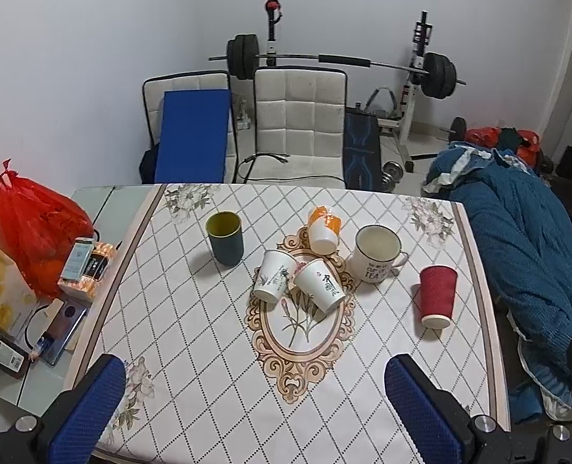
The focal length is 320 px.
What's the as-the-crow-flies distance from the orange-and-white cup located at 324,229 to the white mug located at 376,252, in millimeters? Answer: ~121 mm
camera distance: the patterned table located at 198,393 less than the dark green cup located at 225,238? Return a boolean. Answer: true
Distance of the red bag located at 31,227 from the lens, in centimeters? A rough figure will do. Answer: ~54 cm
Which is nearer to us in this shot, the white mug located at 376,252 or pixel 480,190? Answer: the white mug located at 376,252
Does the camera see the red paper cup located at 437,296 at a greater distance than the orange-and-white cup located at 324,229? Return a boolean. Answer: false
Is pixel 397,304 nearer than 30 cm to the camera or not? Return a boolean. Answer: false
